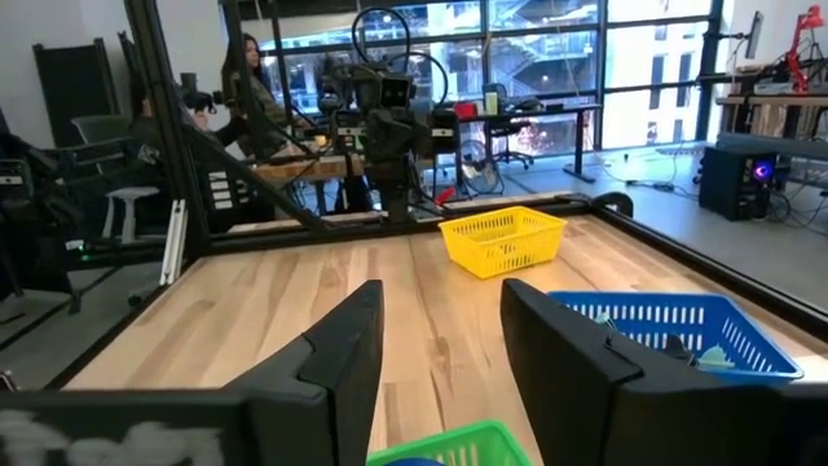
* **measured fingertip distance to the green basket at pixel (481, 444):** 176 millimeters.
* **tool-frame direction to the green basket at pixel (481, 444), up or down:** Down.
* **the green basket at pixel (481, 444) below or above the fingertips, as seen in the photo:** Below.
